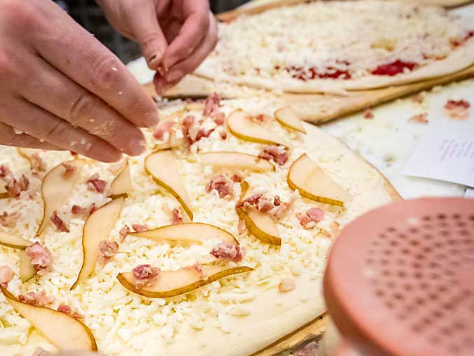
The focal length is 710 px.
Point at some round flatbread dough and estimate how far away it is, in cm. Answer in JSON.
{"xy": [345, 46], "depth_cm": 72.0}
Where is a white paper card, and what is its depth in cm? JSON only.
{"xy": [470, 164], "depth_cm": 54.8}
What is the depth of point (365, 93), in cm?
64.5
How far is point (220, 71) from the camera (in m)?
0.693
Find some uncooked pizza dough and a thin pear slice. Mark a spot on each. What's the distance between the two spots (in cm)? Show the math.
Uncooked pizza dough: at (103, 300), depth ≈ 43.9 cm
Thin pear slice: at (179, 279), depth ≈ 43.4 cm
Offset in the image plane ≈ 4.9 cm
Depth offset = 43.9 - 43.4 = 0.5 cm
Straight-line distance = sqrt(offset in the image plane^2 + depth offset^2) = sqrt(4.9^2 + 0.5^2) = 4.9 cm
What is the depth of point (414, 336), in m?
0.256
